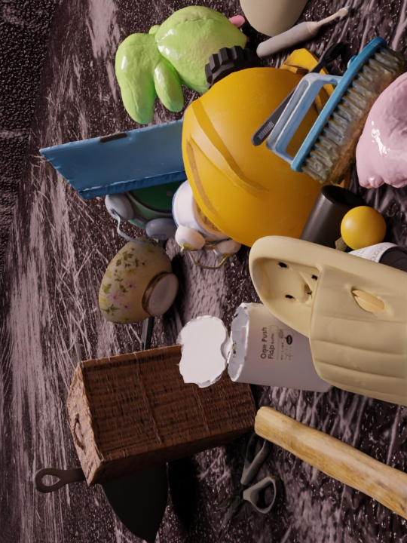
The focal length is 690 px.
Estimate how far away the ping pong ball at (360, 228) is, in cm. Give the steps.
Opposite edges: (340, 228), (386, 228)
Physical size parallel to the image plane ≈ 4.1 cm
Apparent size = 386 − 340 = 46 px
Distance from the camera = focal length × physical size / apparent size = 690 × 4.1 / 46 = 61.5 cm
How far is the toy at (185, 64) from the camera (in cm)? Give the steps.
Opposite edges: (121, 99), (246, 36)
Physical size parallel to the image plane ≈ 18.5 cm
Apparent size = √((246 − 121)² + (99 − 36)²) = 140 px
Distance from the camera = focal length × physical size / apparent size = 690 × 18.5 / 140 = 91.2 cm
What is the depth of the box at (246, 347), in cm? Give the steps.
Opposite edges: (183, 378), (330, 384)
Physical size parallel to the image plane ≈ 14.3 cm
Apparent size = √((330 − 183)² + (384 − 378)²) = 147 px
Distance from the camera = focal length × physical size / apparent size = 690 × 14.3 / 147 = 67.1 cm
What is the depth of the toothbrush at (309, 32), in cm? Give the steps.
Opposite edges: (256, 51), (349, 13)
Physical size parallel to the image plane ≈ 11.3 cm
Apparent size = √((349 − 256)² + (51 − 13)²) = 100 px
Distance from the camera = focal length × physical size / apparent size = 690 × 11.3 / 100 = 78.0 cm
